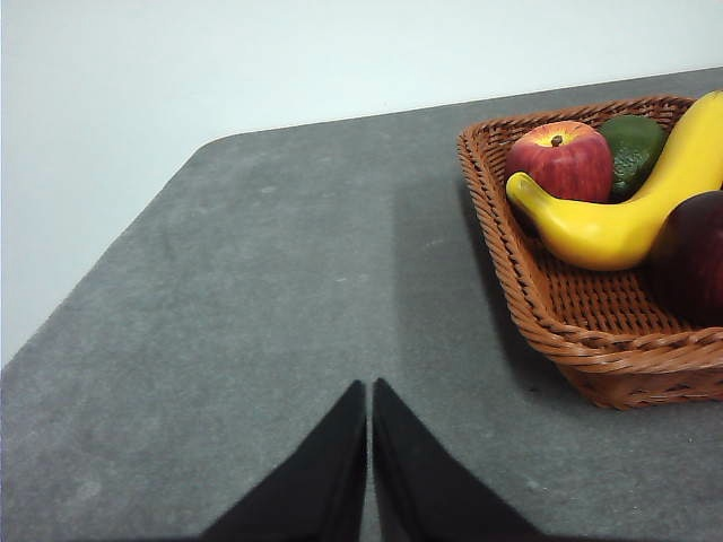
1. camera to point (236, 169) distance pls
About 61.4 centimetres.
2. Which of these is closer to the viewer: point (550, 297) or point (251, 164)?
Point (550, 297).
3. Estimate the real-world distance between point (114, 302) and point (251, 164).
About 28.1 centimetres.
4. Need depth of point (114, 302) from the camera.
About 39.3 centimetres.
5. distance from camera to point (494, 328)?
About 30.7 centimetres.
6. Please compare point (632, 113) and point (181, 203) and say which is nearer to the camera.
Point (632, 113).
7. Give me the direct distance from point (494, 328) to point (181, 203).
About 37.5 centimetres.
